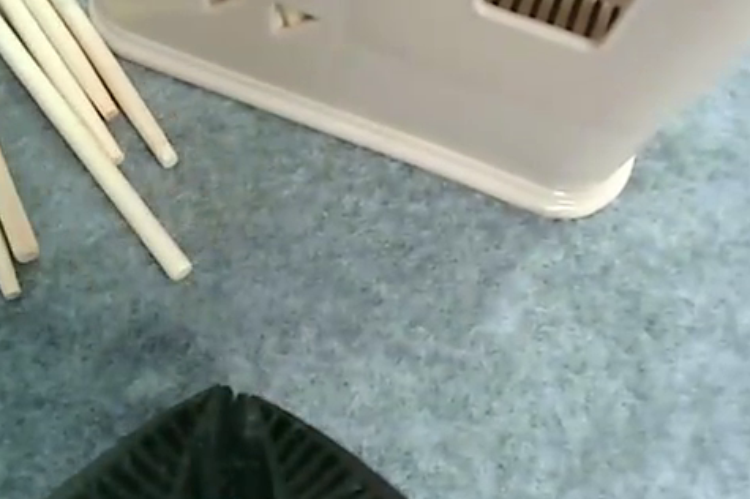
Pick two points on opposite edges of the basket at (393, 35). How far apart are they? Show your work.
Actual span ≈ 13.4 cm
Edges: (122, 55), (738, 55)
Span in pixels = 738 − 122 = 616 px
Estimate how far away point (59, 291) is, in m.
0.163
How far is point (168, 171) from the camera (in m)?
0.173
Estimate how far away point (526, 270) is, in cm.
16.8
